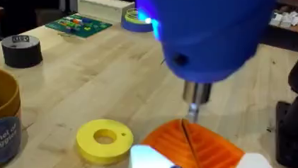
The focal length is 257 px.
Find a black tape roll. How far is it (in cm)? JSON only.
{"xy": [22, 51], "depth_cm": 57.0}
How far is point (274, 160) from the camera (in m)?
0.410
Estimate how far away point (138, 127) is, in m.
0.450
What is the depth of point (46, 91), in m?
0.519
